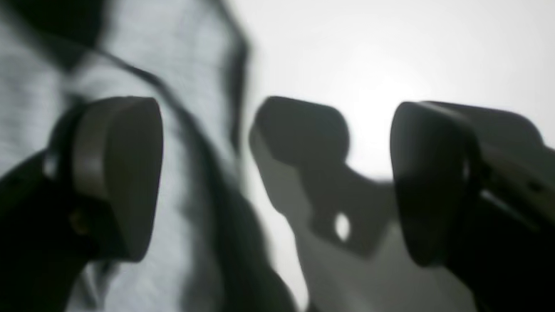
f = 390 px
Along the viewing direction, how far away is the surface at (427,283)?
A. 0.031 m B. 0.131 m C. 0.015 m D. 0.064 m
B.
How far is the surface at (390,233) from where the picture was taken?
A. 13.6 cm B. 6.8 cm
A.
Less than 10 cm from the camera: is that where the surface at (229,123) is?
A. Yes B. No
B.
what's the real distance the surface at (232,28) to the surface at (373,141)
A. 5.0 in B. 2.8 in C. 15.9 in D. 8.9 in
B.
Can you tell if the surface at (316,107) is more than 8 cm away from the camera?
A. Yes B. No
A.
